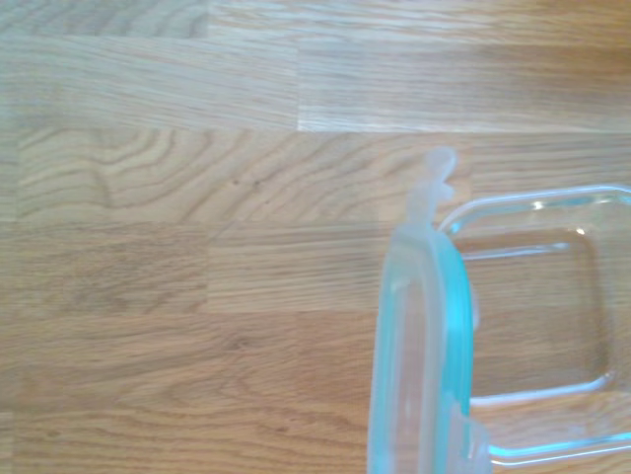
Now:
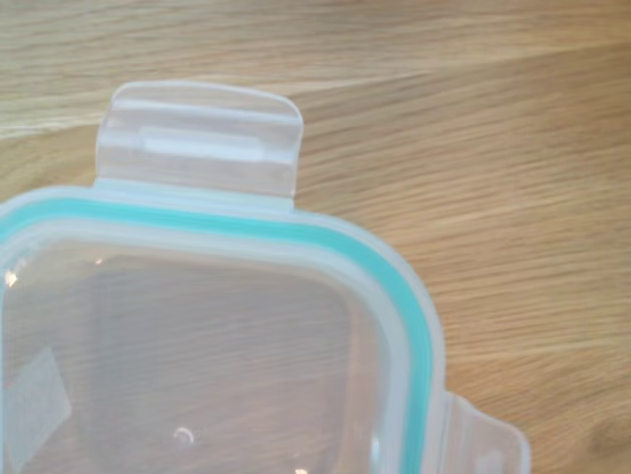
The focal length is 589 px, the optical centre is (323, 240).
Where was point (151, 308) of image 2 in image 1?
[464, 249]
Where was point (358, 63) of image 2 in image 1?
[607, 122]
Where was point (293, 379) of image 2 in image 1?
[546, 307]
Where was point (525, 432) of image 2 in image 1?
out of view
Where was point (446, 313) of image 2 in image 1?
out of view
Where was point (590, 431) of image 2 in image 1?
out of view
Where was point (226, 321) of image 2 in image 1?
[510, 264]
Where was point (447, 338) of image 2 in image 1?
out of view
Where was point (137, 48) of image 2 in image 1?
[483, 93]
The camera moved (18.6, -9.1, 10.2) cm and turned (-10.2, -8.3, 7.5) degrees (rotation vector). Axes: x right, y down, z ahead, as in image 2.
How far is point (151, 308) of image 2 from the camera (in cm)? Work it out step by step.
Same point in image 1: (464, 249)
Lens distortion: small
Without the rotation = (464, 249) rotated by (10.2, 8.3, -7.5) degrees = (554, 116)
Disparity in x = 554 - 151 = 403 px
Pixels from centre = 554 - 323 = 231 px
Depth = (focal length * move right - pixels from centre * move ahead) / disparity = (589 * 18.6 - 231 * 10.2) / 403 = (10955.4 - 2356.2) / 403 = 8599.2 / 403 = 21.3 cm
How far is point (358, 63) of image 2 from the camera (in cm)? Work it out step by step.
Same point in image 1: (607, 122)
Lens distortion: small
Without the rotation = (607, 122) rotated by (10.2, 8.3, -7.5) degrees = (715, -57)
Disparity in x = 715 - 358 = 357 px
Pixels from centre = 715 - 323 = 392 px
Depth = (focal length * move right - pixels from centre * move ahead) / disparity = (589 * 18.6 - 392 * 10.2) / 357 = (10955.4 - 3998.4) / 357 = 6957 / 357 = 19.5 cm
